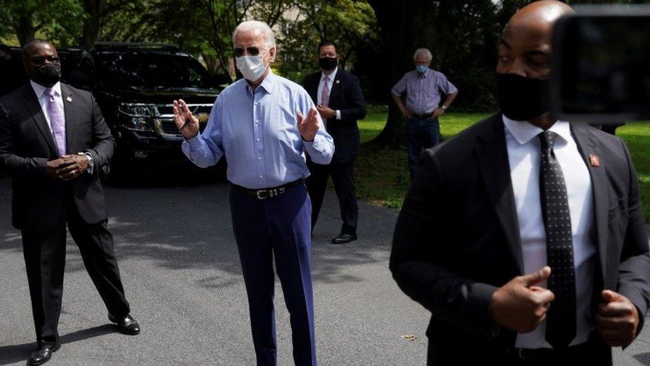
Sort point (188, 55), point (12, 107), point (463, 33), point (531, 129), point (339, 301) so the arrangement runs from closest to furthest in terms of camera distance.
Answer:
1. point (531, 129)
2. point (12, 107)
3. point (339, 301)
4. point (188, 55)
5. point (463, 33)

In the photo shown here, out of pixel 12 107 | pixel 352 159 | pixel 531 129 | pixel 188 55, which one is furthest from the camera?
pixel 188 55

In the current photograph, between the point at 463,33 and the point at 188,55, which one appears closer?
the point at 188,55

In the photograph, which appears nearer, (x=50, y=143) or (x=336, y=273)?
(x=50, y=143)

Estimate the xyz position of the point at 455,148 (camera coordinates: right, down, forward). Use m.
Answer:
(0.36, -0.10, 2.33)

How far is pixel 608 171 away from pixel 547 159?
23 centimetres

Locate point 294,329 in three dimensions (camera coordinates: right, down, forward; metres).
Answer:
(-0.17, 0.80, 4.56)

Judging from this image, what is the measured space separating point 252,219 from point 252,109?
594mm

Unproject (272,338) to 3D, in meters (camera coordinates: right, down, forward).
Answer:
(-0.29, 0.85, 4.60)

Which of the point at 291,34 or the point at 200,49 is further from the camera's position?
the point at 200,49

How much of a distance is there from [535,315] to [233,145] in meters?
2.67

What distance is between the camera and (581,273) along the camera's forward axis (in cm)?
231

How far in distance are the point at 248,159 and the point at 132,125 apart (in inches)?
334

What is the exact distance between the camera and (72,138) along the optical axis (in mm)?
5355

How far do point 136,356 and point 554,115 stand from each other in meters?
4.53

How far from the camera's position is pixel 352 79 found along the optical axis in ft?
29.1

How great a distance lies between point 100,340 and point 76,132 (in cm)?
143

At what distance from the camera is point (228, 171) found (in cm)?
466

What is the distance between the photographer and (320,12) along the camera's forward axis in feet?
75.9

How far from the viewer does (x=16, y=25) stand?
3794 centimetres

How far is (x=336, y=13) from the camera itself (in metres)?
22.8

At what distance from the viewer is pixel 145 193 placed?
12.0 metres

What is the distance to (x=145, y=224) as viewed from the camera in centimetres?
973
